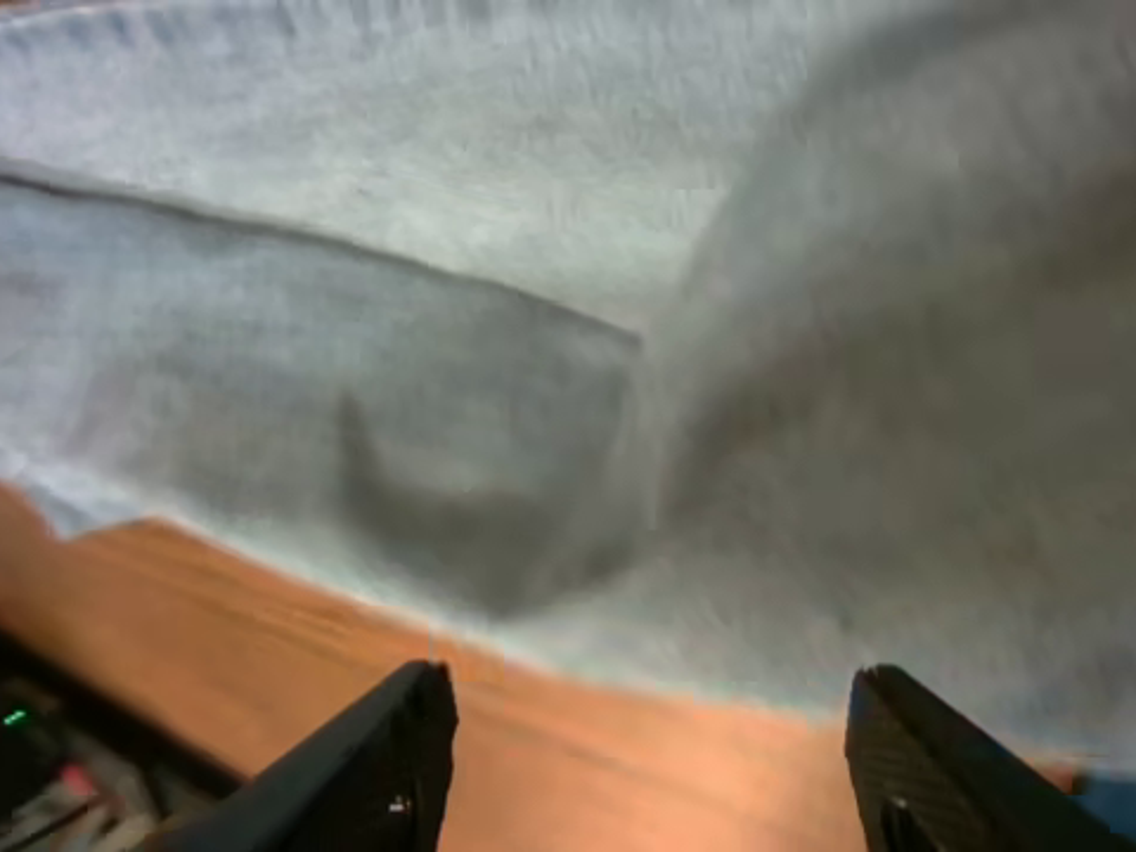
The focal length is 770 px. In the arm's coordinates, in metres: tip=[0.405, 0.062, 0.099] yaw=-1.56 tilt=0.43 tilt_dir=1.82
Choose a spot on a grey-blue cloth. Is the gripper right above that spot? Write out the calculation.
Grey-blue cloth: pixel (557, 237)
Spot straight below the gripper: (837, 364)
Offset right in the image ~ -0.076 m
Offset up in the image ~ 0.020 m
Image right, in the arm's axes = (cos(yaw), sin(yaw)) = (cos(-1.56), sin(-1.56)) = (0.011, -1.000)
Image up, in the arm's axes = (-sin(yaw), cos(yaw)) = (1.000, 0.011)
Move = offset right * image right + offset up * image up = -0.076 * (0.011, -1.000) + 0.020 * (1.000, 0.011) = (0.019, 0.076) m
Goal = tip + move = (0.405, 0.062) + (0.019, 0.076) = (0.424, 0.138) m
Length of the move = sqrt(0.019**2 + 0.076**2) = 0.078 m
Lined up (within 0.02 m)? 0.078 >= 0.02, so no
